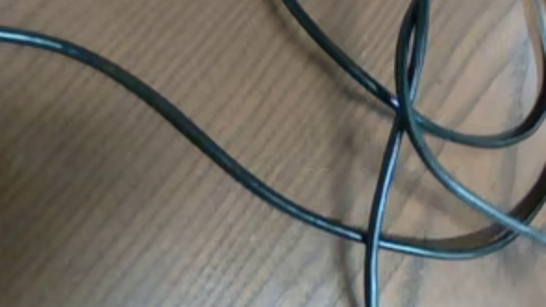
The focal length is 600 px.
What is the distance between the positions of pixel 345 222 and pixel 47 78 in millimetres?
110

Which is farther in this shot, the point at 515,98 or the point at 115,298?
the point at 515,98

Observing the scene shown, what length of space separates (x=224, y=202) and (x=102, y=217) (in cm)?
3.9

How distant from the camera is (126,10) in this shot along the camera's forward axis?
0.654 feet

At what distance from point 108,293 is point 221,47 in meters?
0.090

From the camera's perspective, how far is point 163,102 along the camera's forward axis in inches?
7.68

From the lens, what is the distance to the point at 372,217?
0.711 ft

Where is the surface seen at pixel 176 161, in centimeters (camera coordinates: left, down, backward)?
(3.1, 0.3, -19.6)

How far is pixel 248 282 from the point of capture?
19.7 cm

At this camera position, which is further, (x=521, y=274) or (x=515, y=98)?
(x=515, y=98)

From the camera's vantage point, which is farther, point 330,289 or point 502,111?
point 502,111

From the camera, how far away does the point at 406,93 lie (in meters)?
0.229

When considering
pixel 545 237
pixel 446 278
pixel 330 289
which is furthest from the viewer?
pixel 545 237

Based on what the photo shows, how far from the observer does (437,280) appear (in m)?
0.229

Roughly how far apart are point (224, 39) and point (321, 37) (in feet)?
0.120

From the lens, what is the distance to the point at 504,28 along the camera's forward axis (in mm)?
276

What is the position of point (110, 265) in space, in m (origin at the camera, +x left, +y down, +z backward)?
(0.048, 0.033, -0.180)

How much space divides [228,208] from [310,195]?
3.1 cm

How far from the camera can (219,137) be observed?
0.668ft

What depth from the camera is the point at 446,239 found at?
9.27 inches

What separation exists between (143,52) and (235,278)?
0.079 meters

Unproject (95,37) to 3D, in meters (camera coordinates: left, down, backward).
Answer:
(0.056, -0.036, -0.193)

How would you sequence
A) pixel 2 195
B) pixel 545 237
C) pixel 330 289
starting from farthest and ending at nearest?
pixel 545 237 → pixel 330 289 → pixel 2 195
